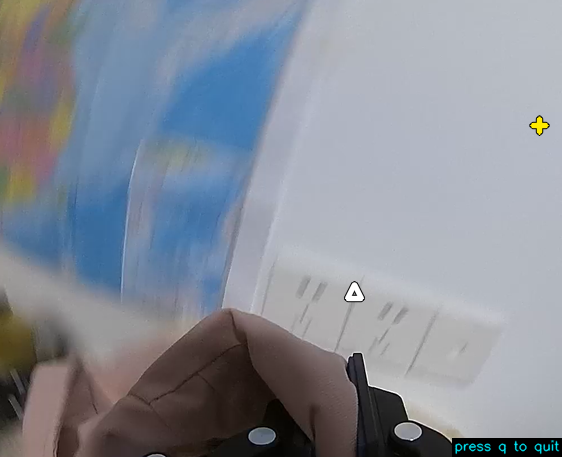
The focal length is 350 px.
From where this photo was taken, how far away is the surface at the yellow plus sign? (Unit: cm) Roughly 24.6 cm from the viewpoint.
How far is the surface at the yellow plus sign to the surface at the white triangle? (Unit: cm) Just about 23.7 cm.
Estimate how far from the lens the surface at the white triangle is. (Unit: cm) 30.8 cm from the camera.
